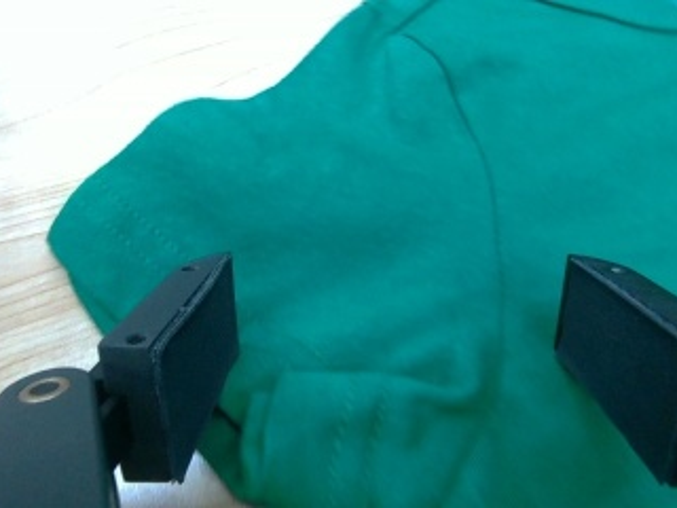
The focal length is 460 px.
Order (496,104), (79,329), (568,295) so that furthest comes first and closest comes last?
(496,104)
(79,329)
(568,295)

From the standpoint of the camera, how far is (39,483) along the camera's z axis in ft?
0.15

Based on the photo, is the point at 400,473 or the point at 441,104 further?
the point at 441,104

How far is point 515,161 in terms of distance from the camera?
127 mm

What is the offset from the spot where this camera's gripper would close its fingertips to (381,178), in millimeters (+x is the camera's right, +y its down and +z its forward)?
(-3, -27, 12)

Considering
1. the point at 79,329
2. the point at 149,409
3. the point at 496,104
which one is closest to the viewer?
the point at 149,409

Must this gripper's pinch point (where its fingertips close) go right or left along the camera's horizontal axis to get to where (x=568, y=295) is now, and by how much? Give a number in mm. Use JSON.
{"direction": "right", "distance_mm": 28}

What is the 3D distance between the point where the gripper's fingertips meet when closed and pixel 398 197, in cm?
2.3

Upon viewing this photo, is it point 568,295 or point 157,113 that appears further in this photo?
point 157,113

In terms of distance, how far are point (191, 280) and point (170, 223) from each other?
0.03 meters

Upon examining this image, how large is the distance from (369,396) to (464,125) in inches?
3.44

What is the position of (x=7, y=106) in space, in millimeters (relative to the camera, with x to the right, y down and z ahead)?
(-107, -48, 151)

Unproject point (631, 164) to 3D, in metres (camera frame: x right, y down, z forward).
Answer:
(0.082, -0.025, 0.124)

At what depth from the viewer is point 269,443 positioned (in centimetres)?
8.1

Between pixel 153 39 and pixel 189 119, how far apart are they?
5.9cm

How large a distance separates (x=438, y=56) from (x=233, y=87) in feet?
0.22

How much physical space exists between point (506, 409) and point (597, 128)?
9.3 cm

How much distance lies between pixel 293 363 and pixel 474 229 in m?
0.06

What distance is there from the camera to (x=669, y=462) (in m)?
0.06

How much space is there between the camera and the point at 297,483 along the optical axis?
0.08 meters

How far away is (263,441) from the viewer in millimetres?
82

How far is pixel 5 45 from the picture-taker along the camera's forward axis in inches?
6.57

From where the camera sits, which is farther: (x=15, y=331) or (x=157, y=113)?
(x=157, y=113)

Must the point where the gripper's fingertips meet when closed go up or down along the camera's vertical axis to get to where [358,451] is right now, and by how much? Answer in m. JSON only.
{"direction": "down", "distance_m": 0.028}

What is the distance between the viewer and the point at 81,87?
0.15 m

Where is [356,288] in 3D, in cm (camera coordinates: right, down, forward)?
(0.4, 0.8, 9.9)

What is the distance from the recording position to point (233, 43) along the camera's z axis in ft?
0.54
